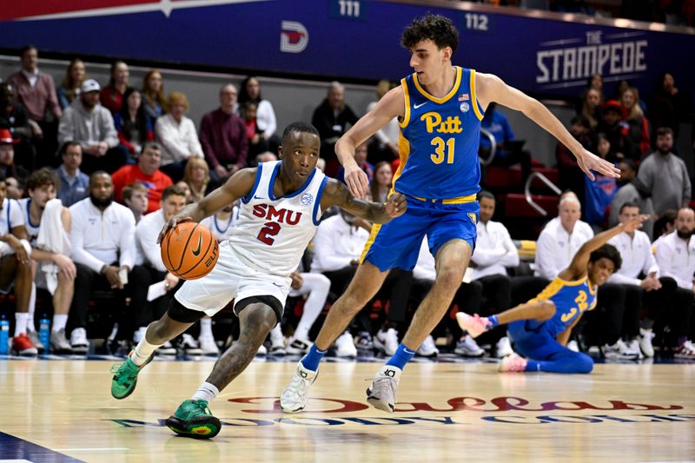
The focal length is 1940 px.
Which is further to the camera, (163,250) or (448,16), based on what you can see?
(448,16)

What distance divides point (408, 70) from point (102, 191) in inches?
360

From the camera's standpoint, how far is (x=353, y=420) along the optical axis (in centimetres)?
996

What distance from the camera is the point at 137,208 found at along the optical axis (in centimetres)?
1873

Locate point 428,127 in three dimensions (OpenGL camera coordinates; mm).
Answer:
(426, 547, -10194)

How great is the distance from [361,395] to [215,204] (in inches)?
121

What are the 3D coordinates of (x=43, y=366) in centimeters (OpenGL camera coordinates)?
(-227, -101, -1451)

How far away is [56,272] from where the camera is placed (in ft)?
55.7

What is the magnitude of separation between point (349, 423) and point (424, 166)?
4.90ft

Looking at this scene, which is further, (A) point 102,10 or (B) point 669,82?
(B) point 669,82

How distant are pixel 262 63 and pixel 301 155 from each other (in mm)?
15203

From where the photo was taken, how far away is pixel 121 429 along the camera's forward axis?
8734mm

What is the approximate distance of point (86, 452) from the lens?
7.45 m

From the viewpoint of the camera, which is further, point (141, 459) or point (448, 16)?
point (448, 16)

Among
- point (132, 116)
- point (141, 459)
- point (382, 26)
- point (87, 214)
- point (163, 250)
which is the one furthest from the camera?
point (382, 26)

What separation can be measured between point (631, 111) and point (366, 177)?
60.1 ft

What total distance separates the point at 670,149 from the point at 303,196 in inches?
641

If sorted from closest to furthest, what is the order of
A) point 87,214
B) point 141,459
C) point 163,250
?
point 141,459, point 163,250, point 87,214

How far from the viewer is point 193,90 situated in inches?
953

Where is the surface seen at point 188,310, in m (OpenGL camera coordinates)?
(-0.80, -0.40, -9.80)

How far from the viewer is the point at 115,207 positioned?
17879mm

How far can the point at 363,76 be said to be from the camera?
25677 millimetres

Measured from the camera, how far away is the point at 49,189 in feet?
56.0
